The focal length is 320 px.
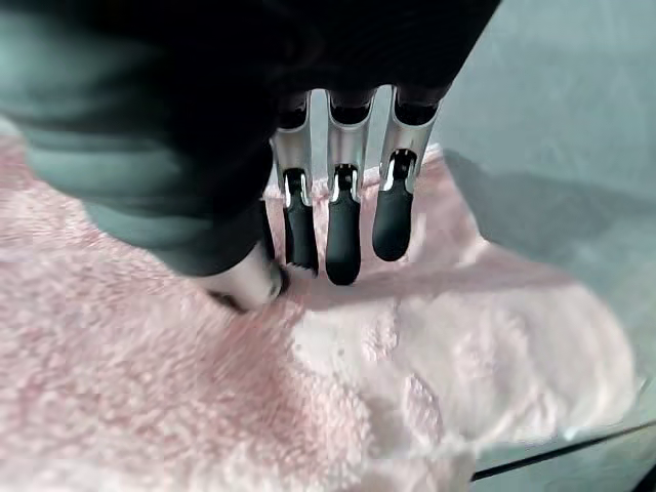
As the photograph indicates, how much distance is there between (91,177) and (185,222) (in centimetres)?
1.6

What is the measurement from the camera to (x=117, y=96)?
43mm

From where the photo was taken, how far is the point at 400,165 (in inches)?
5.09

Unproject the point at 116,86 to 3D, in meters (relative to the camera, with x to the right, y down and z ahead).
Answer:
(-0.025, -0.023, 0.042)

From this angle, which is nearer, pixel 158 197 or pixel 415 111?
pixel 158 197

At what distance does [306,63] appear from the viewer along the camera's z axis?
0.216 feet

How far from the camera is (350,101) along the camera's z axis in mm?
106

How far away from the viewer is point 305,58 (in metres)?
0.064

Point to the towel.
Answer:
[411, 369]

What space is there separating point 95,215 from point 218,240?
0.075 ft

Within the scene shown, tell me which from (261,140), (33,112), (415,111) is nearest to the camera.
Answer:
(33,112)

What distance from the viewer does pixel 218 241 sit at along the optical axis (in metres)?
0.070

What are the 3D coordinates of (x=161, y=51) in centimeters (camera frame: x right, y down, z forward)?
(-1.9, -2.7, 4.2)

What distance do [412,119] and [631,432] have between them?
0.614 metres

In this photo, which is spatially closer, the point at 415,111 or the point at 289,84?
the point at 289,84

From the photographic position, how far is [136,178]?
0.052m

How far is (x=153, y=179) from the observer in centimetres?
5.3
